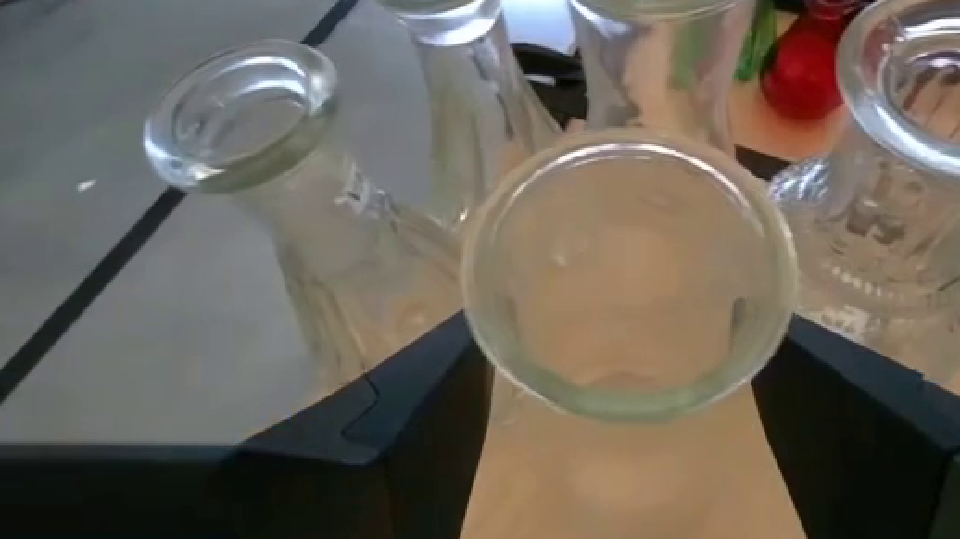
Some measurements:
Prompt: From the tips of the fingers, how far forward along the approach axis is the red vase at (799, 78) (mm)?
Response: Looking down the gripper's axis, the fingertips are behind the red vase at (799, 78) by 341 millimeters.

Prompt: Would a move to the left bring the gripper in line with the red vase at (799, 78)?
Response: no

